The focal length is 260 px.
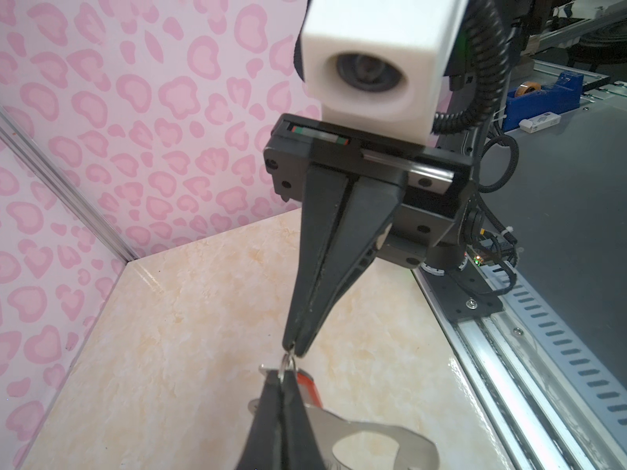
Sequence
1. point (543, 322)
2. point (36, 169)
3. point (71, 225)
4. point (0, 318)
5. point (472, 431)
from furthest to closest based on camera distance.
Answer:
point (71, 225) > point (36, 169) > point (0, 318) > point (543, 322) > point (472, 431)

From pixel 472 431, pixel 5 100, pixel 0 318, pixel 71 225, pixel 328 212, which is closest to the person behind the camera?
pixel 328 212

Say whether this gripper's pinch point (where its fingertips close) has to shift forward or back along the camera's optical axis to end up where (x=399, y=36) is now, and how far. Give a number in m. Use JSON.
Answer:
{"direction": "back", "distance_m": 0.024}

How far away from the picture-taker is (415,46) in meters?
0.069

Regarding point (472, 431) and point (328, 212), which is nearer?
point (328, 212)

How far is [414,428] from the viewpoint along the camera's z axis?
0.327 meters

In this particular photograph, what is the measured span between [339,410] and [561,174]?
1.813 ft

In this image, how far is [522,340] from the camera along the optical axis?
368 millimetres

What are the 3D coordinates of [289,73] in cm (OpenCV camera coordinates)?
(-5.5, -32.4, 56.4)

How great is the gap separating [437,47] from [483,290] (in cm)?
42.2

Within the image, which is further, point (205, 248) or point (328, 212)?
point (205, 248)

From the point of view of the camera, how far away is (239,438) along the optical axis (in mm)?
350

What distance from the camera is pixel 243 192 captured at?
0.707m

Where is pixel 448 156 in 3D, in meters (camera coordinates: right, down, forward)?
(0.060, -0.034, 0.130)

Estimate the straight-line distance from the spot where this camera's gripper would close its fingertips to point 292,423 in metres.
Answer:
0.027

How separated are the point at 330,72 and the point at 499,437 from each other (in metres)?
0.386

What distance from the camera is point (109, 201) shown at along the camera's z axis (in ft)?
2.127

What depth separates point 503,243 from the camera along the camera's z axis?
463 mm

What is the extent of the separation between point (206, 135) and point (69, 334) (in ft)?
1.759

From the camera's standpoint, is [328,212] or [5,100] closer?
[328,212]

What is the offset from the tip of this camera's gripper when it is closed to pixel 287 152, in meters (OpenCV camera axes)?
(0.000, -0.090, 0.039)

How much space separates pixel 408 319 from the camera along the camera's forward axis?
41.9 cm

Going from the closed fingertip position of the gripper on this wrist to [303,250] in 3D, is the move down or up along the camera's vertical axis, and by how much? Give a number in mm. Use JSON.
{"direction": "up", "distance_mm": 44}

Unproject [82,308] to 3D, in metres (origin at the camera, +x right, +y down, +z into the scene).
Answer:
(-0.570, 0.169, 0.577)

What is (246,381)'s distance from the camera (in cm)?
40.1

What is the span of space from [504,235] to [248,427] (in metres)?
0.479

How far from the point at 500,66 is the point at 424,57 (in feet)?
0.190
